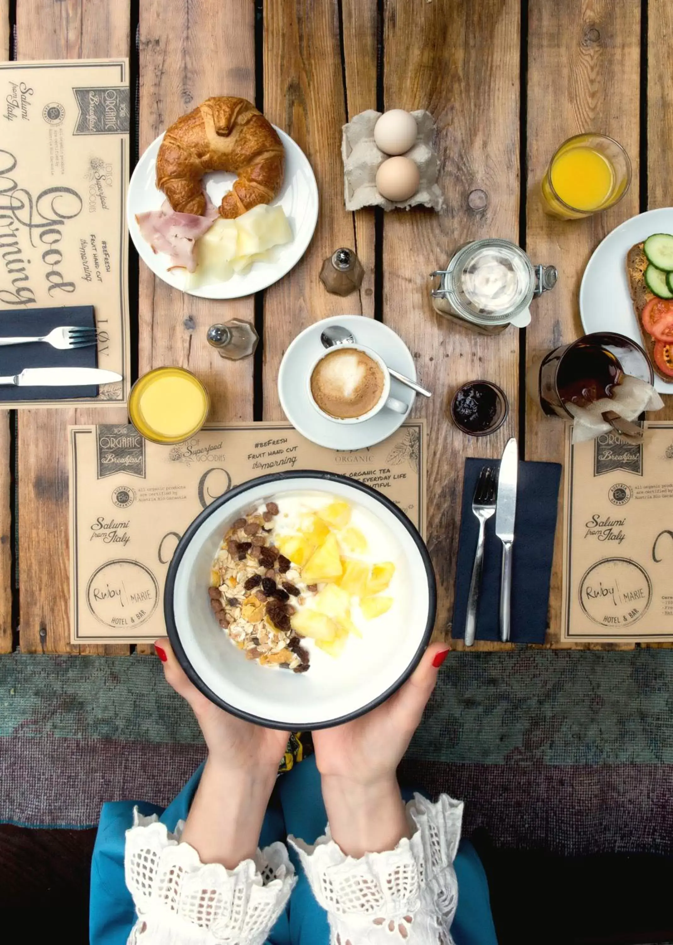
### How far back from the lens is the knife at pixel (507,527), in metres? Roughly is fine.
I'd estimate 0.84 m.

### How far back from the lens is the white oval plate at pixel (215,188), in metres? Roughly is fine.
I'd estimate 0.84 m.

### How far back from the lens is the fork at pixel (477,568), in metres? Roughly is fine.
I'd estimate 0.85 m.

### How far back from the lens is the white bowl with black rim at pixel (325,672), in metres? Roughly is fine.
I'd estimate 0.76 m.

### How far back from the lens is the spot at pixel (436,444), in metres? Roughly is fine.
I'd estimate 0.86 m.

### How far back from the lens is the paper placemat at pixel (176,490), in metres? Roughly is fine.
I'd estimate 0.86 m.

